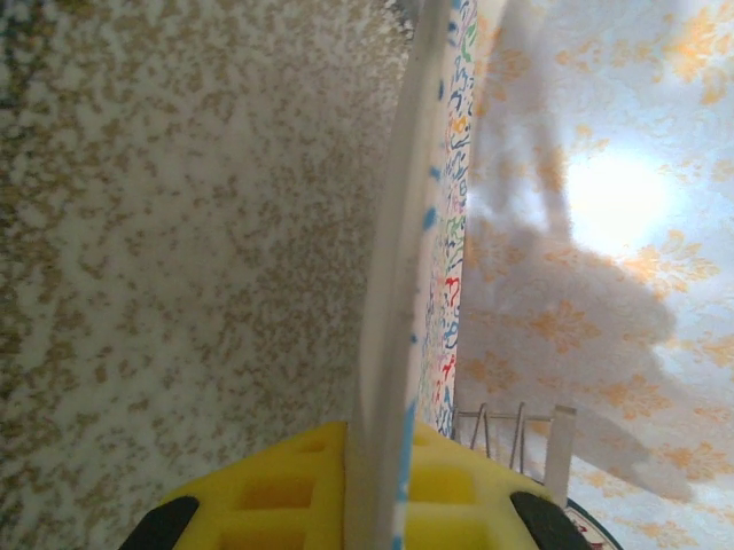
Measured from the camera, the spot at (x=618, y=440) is 43.1 centimeters away.
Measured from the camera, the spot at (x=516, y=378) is 43.5 centimeters away.
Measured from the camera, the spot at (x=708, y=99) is 24.5 centimeters away.
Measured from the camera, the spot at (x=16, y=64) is 7.9 centimeters away.
